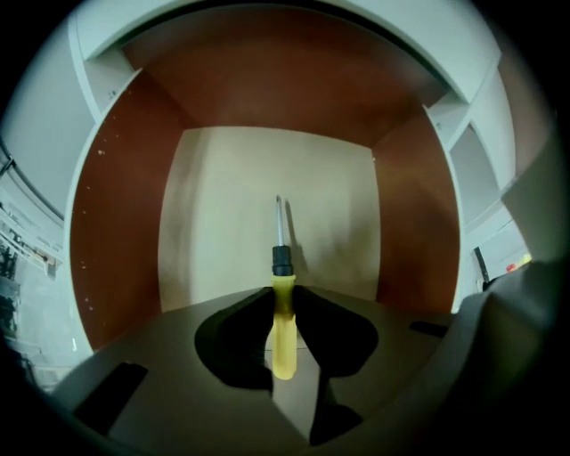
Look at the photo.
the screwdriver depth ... 0.098 meters
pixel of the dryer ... Not visible
